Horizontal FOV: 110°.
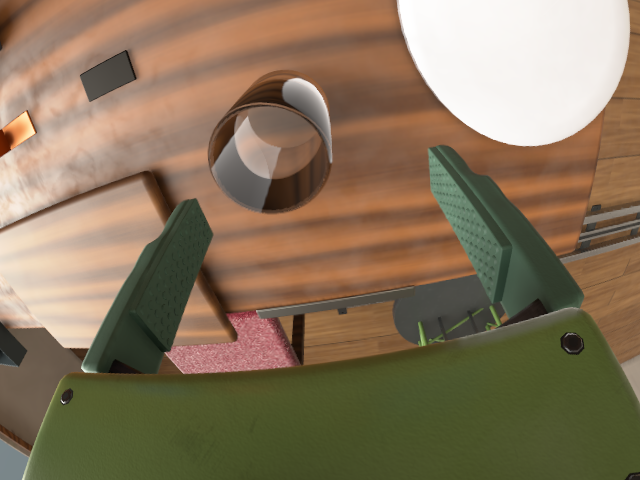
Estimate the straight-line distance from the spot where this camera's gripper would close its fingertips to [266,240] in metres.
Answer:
0.211

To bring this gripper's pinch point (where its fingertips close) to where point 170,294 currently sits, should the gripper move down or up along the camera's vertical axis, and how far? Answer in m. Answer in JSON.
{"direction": "down", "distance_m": 0.040}

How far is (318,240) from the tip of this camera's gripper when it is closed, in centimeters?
20.4

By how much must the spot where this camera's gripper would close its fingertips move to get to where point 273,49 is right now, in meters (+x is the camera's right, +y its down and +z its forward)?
(-0.034, -0.132, 0.090)

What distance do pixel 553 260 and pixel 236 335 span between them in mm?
419

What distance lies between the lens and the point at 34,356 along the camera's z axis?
59.24 inches

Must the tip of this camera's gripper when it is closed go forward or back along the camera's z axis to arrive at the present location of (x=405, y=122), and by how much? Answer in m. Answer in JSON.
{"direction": "forward", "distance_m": 0.128}

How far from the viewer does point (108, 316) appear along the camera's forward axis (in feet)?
0.291

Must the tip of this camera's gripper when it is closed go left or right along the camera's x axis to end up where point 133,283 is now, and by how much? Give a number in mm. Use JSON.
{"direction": "left", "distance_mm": 60}

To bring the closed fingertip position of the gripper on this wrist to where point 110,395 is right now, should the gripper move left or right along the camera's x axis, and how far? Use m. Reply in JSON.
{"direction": "left", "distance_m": 0.037}

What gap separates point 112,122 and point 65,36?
0.104 metres

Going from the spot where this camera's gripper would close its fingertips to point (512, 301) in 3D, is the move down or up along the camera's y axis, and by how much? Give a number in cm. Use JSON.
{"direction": "down", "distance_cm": 3.8}

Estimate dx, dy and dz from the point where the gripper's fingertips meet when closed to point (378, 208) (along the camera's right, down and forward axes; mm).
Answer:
(61, -10, 180)

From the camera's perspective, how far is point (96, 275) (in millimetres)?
355

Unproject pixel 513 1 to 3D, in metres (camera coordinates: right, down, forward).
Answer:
(0.155, -0.191, 0.186)

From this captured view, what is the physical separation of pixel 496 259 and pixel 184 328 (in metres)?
0.418

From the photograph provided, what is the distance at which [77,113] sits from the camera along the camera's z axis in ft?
0.827

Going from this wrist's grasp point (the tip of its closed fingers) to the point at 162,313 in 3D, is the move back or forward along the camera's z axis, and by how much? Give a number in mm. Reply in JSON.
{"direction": "back", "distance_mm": 42}

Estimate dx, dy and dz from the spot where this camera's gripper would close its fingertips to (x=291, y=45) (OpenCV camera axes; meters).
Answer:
(-0.019, -0.134, 0.088)

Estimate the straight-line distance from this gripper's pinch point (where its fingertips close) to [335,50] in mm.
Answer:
160
